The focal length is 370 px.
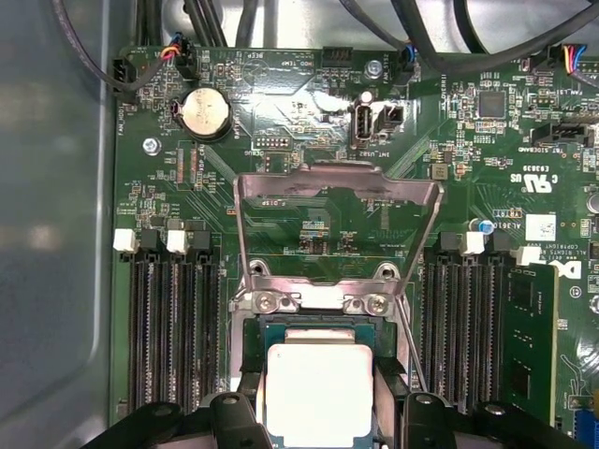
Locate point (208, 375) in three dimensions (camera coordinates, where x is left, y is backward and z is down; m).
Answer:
(0.039, -0.159, 0.063)

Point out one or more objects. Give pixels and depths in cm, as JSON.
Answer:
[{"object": "metal load plate", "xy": [337, 181], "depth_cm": 16.0}]

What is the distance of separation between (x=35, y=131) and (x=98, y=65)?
0.050m

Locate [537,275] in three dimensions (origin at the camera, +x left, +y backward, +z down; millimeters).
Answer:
(-88, -135, 17)

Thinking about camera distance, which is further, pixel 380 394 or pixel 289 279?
pixel 289 279

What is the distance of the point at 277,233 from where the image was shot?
161 millimetres

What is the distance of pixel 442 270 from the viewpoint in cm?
15.7

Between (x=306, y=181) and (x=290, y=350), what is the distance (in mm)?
70

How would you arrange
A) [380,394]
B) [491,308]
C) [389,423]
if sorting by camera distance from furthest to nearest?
[491,308]
[380,394]
[389,423]

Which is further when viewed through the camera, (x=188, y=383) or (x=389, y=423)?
(x=188, y=383)

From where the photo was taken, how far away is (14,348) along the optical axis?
0.110 meters

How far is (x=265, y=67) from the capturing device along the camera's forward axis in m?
0.161

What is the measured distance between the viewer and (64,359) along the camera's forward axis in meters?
0.133

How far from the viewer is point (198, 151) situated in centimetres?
16.1

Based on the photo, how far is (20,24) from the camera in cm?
10.9

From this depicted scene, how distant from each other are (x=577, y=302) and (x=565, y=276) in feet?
0.041

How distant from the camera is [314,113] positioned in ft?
0.527

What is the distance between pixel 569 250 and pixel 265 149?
140mm
